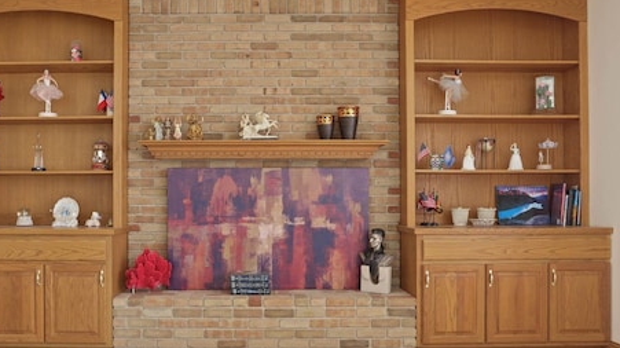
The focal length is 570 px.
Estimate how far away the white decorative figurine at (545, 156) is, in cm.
434.6
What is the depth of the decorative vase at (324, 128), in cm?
416.0
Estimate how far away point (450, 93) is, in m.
4.277
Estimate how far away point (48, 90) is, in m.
4.254
